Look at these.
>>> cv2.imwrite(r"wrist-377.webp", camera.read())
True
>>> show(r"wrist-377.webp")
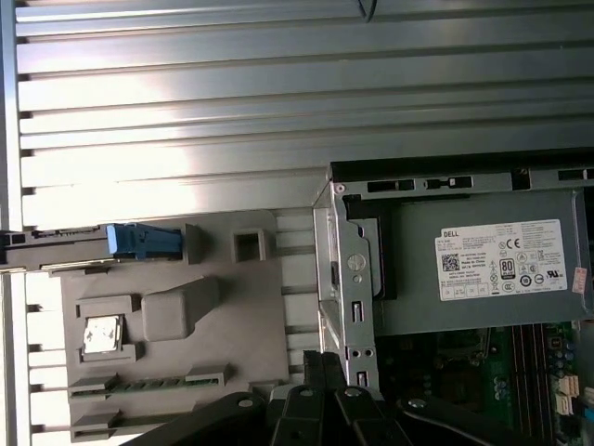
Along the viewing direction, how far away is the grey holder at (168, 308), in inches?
8.9 inches
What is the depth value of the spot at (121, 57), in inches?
15.1 inches
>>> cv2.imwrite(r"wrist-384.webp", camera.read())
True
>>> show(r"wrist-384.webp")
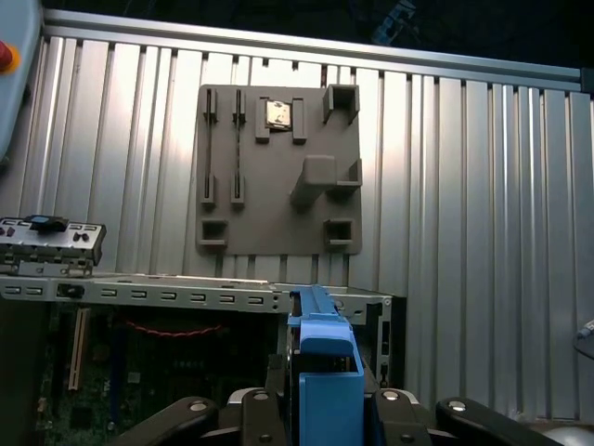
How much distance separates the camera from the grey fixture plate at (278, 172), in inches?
18.4 inches
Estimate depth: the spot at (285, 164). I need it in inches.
18.4 inches
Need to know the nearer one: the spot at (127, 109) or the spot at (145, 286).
the spot at (145, 286)
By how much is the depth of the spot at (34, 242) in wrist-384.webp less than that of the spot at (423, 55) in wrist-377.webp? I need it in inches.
3.1 inches
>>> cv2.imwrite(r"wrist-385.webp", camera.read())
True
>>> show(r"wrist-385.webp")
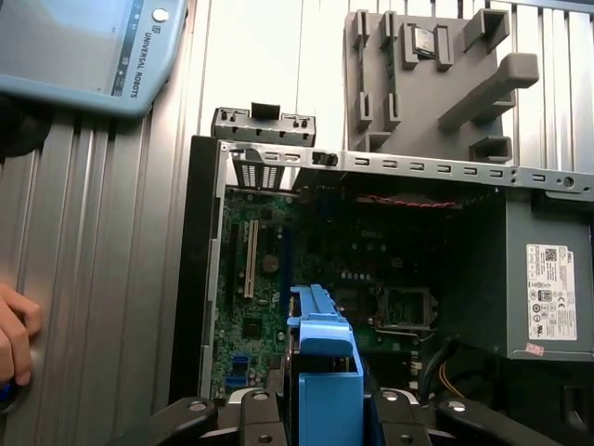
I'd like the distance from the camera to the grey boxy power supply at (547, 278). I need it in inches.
11.9 inches
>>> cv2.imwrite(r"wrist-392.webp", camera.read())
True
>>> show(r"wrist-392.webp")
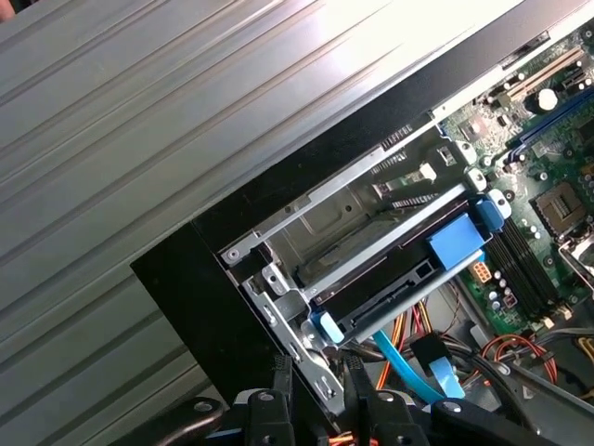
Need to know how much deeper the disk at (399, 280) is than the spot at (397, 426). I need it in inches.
4.2 inches
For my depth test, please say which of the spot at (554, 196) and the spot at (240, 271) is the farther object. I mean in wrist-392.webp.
the spot at (554, 196)
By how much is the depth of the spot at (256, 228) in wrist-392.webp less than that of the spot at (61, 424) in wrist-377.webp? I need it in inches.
7.4 inches
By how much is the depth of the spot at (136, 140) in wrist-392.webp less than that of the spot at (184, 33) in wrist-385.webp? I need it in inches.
4.8 inches
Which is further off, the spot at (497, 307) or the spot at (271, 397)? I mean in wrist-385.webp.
the spot at (497, 307)
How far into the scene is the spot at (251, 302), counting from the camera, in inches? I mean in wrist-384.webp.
11.1 inches
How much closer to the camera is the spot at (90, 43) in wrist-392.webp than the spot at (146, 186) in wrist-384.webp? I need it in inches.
4.9 inches
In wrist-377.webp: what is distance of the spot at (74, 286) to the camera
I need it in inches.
14.4 inches
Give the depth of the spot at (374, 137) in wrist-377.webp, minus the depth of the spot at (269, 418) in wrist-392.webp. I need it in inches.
11.3 inches
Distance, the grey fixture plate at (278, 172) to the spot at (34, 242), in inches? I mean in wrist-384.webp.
10.5 inches
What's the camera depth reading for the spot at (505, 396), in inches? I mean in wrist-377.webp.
13.8 inches
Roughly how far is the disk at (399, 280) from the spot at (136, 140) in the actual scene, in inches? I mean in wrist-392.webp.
10.6 inches
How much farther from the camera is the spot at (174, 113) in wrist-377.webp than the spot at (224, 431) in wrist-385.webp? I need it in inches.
11.1 inches
